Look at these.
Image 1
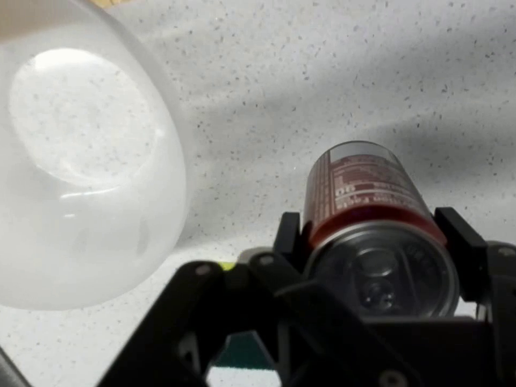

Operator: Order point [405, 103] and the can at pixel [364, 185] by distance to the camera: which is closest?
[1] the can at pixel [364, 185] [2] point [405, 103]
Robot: [1]
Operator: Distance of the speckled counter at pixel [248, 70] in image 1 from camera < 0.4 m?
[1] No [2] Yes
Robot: [2]
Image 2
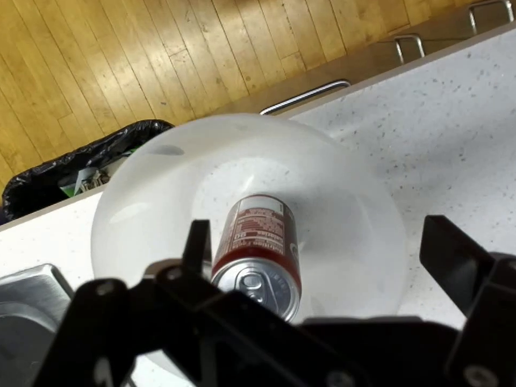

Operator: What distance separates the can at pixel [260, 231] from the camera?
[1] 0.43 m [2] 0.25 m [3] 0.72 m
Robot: [2]
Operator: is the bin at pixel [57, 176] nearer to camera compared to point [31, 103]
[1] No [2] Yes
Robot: [2]
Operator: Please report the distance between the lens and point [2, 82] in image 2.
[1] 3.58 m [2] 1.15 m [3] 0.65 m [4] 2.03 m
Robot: [2]
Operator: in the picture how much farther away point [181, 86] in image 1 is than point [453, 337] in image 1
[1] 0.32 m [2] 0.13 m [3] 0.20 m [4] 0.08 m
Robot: [3]
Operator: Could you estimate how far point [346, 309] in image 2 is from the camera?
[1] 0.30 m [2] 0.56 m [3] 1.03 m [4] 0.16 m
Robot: [1]
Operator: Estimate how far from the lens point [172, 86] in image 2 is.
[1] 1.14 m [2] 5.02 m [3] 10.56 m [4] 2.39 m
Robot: [1]
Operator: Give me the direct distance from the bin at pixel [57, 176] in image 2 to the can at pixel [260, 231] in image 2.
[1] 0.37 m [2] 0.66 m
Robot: [2]
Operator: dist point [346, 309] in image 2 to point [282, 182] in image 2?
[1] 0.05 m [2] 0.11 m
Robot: [2]
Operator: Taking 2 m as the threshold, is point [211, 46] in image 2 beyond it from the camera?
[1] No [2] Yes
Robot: [1]
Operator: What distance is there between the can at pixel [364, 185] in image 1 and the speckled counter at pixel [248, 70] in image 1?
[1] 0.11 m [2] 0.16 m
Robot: [2]
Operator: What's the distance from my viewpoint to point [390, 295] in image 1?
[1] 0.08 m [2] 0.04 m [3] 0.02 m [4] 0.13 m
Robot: [4]
